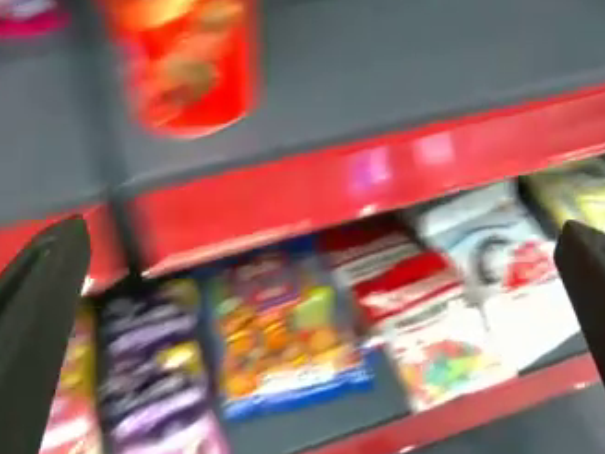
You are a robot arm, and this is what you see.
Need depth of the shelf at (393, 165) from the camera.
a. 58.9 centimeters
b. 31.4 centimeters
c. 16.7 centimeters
b

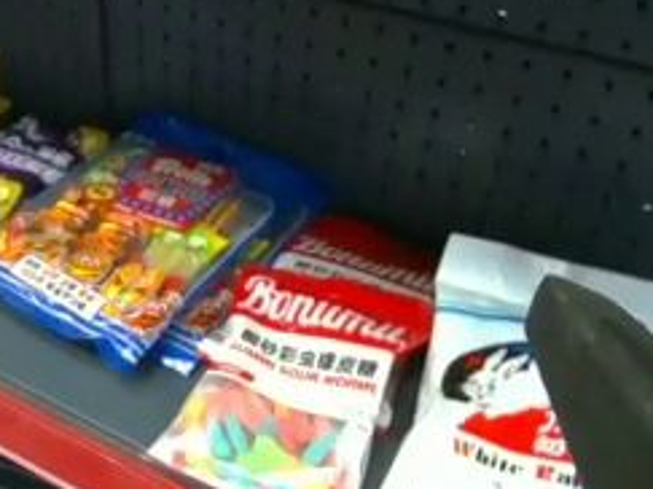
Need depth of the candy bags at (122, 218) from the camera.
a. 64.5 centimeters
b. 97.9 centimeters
a

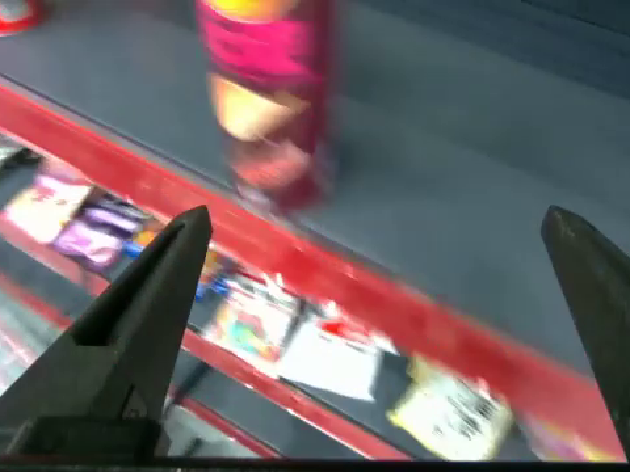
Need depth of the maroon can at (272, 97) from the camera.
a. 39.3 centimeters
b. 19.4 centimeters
b

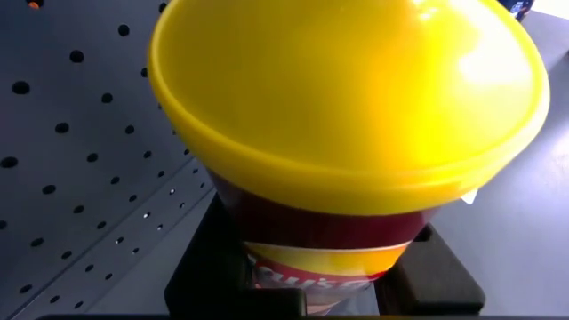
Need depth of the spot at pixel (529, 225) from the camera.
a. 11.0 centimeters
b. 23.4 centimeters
b

